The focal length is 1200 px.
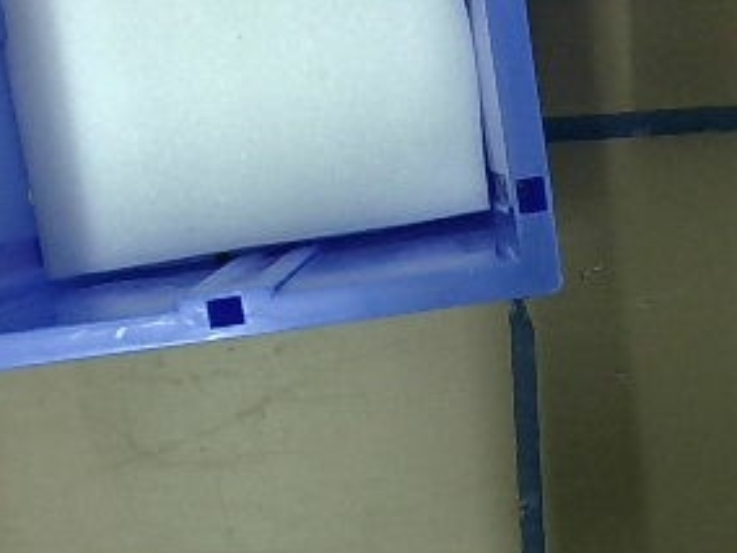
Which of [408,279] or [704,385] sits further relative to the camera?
[704,385]

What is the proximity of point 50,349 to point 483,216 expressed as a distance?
0.582ft

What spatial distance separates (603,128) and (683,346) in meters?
0.099

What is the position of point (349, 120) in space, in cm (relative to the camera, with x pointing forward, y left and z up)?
(46.7, 0.7, 5.9)

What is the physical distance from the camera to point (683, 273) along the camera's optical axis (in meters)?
0.504

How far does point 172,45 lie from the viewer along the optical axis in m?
0.468

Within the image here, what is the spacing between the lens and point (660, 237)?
1.651 feet

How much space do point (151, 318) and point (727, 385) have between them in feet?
0.852

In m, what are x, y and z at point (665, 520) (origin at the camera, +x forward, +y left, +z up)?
(0.517, -0.131, -0.108)

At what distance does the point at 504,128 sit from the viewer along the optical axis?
37.0 cm

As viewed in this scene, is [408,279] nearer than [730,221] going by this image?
Yes

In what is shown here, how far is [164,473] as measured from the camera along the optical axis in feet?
1.752

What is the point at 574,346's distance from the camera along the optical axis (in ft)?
1.679

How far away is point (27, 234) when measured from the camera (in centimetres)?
47.1

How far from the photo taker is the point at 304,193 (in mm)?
472

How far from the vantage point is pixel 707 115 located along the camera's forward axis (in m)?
0.495

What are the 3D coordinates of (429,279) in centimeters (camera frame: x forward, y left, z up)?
(37.0, -1.9, -0.1)

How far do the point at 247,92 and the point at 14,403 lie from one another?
180 millimetres

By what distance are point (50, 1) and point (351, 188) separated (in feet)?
0.430

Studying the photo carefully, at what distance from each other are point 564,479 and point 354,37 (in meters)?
0.208
